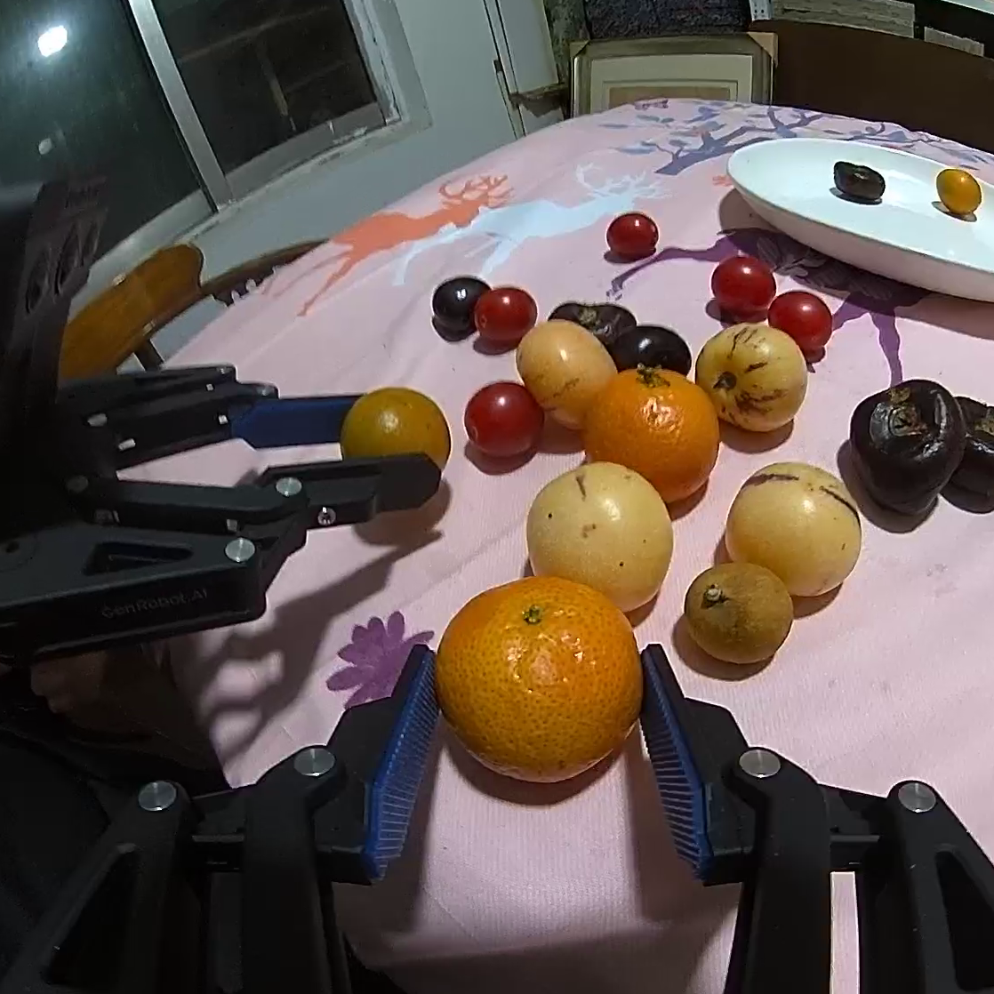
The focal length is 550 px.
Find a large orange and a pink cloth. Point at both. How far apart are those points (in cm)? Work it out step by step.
Large orange: at (538, 659), depth ≈ 10.3 cm
Pink cloth: at (548, 919), depth ≈ 10.4 cm
Gap in the image plane ≈ 6.7 cm
Depth gap = 10.4 - 10.3 = 0.1 cm
Distance = √(gap in the image plane² + depth gap²) = √(6.7² + 0.1²) = 6.7 cm
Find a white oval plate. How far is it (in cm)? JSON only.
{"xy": [958, 249], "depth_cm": 24.9}
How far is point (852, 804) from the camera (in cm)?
6.9
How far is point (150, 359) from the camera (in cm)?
73.9
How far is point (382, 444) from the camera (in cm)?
16.4
